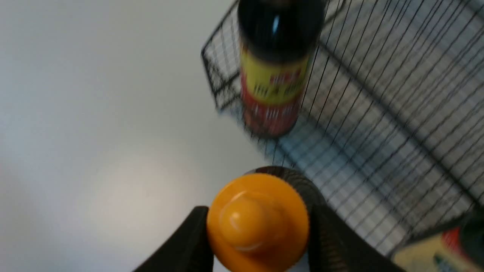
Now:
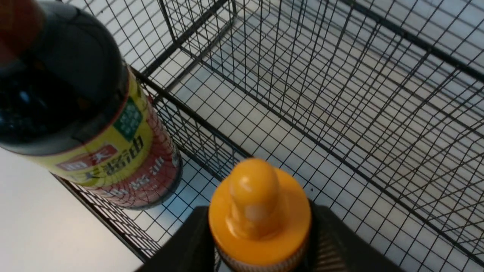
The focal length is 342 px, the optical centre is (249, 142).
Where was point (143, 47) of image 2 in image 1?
hidden
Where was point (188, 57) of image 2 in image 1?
hidden
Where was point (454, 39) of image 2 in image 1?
out of view
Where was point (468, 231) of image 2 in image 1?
out of view
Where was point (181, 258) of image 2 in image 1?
on the gripper
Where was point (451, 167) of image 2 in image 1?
out of view
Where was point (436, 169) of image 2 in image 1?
out of view
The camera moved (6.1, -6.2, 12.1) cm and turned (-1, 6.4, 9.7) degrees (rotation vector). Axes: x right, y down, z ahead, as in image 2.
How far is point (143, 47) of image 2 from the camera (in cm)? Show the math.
Match in image 1: hidden, so can't triangulate
Estimated depth ≈ 41.2 cm
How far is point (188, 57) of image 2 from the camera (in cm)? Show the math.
Match in image 1: hidden, so can't triangulate
Estimated depth ≈ 39.9 cm
